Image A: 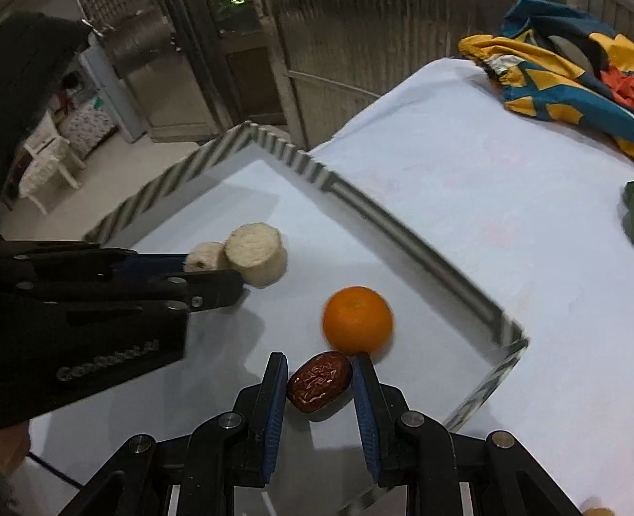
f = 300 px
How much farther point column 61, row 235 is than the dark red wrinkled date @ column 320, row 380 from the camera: 151.8 cm.
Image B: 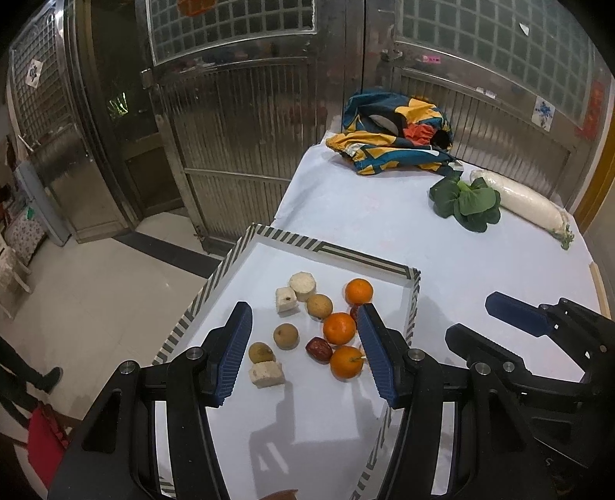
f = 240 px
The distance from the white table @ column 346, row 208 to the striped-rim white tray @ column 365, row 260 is 13.5 cm.
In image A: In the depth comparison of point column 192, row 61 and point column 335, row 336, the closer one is point column 335, row 336.
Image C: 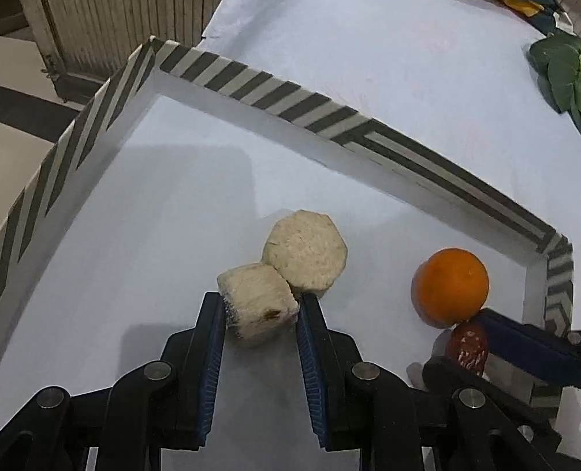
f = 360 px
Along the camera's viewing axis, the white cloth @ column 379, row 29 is 21.2 cm out.
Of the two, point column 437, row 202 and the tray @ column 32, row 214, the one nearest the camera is the tray @ column 32, row 214.
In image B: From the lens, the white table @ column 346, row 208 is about 38.9 cm away.
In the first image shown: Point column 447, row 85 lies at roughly 28.2 cm from the camera.
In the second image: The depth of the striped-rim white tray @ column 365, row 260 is 28.1 cm.
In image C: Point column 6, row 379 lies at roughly 9.7 cm from the camera.
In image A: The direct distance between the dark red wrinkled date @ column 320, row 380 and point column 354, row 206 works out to 9.0 cm.
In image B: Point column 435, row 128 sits 44.6 cm from the camera.
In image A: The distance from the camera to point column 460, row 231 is 16.6 cm.
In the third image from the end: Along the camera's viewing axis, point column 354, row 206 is 15.7 cm out.
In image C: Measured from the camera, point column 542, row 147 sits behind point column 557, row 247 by 6.8 cm.
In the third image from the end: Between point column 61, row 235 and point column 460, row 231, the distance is 245.9 cm.
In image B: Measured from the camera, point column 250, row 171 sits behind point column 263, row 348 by 63.5 cm.
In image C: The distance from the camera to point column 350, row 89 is 18.4 cm.
